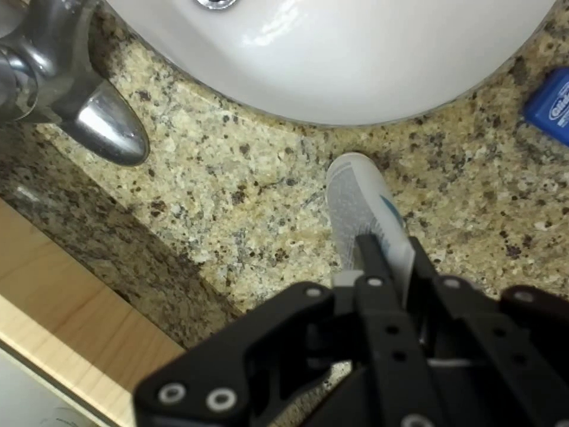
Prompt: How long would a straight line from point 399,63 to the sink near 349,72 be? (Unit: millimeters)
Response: 34 millimeters or so.

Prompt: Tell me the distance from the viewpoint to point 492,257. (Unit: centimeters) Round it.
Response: The camera is 34 centimeters from point 492,257.

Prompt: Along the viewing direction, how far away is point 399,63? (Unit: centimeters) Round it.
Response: Roughly 30 centimeters from the viewpoint.

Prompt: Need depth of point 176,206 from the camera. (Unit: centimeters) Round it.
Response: It's about 36 centimeters away.

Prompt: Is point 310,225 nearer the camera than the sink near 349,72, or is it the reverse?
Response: Pretty sure it's the sink near 349,72.

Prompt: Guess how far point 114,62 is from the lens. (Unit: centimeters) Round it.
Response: Point 114,62 sits about 32 centimeters away.

